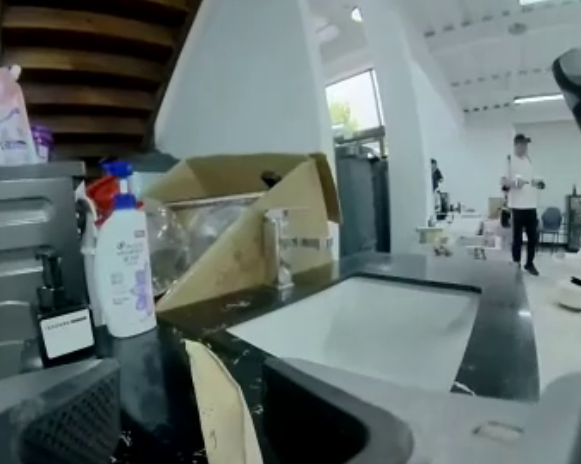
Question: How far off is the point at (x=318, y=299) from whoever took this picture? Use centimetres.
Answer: 57.0cm.

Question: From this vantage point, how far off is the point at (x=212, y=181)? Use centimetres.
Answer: 96.9cm.

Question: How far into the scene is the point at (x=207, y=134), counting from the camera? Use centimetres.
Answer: 169.6cm.

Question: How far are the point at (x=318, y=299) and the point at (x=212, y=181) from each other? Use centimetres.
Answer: 63.9cm.

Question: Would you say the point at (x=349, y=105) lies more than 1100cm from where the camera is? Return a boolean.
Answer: False

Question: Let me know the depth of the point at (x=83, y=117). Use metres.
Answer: 1.565m.

